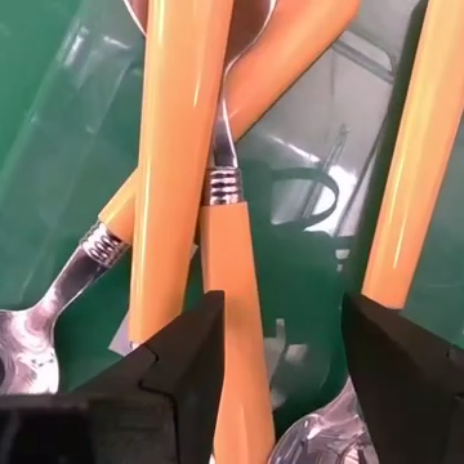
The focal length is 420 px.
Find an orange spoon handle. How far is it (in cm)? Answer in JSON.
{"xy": [456, 19], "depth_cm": 10.5}
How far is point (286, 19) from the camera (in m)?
0.10
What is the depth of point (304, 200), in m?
0.12
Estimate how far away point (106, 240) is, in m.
0.11
